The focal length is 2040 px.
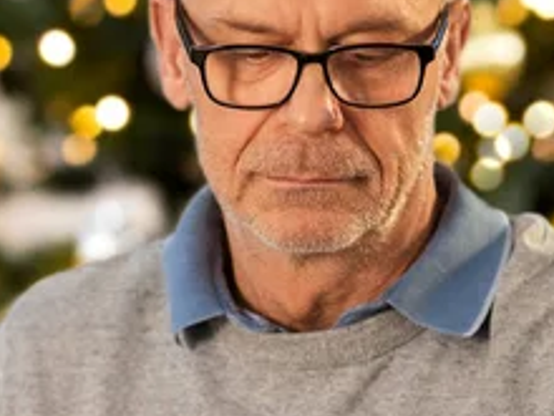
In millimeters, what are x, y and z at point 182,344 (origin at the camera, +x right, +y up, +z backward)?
(-77, -111, -1661)

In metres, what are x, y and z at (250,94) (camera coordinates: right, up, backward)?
(-0.02, 0.09, -1.58)

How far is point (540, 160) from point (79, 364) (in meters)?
1.69

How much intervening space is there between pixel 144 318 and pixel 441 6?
363 mm

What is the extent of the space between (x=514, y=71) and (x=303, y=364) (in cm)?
169

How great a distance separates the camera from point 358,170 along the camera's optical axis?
1.56 m

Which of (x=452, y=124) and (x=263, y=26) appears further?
(x=452, y=124)

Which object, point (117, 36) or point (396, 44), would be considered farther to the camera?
point (117, 36)

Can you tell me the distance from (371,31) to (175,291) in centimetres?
28

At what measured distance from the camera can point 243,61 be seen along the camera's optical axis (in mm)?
1584

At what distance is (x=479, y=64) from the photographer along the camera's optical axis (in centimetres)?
315

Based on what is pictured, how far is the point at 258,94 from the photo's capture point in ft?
5.17

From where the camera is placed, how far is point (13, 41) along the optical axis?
3.21 meters

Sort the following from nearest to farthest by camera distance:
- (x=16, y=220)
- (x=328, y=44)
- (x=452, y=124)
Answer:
(x=328, y=44), (x=452, y=124), (x=16, y=220)

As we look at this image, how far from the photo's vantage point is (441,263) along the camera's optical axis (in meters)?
1.59

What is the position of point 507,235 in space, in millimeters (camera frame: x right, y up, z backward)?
(183, -22, -1626)

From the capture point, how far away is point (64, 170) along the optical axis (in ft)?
11.0

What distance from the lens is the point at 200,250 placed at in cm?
170

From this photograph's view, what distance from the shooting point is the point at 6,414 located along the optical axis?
169cm

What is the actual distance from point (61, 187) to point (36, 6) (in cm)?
34

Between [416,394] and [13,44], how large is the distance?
1.80 meters

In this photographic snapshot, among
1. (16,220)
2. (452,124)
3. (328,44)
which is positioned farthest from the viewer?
(16,220)

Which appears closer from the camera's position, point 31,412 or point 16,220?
point 31,412
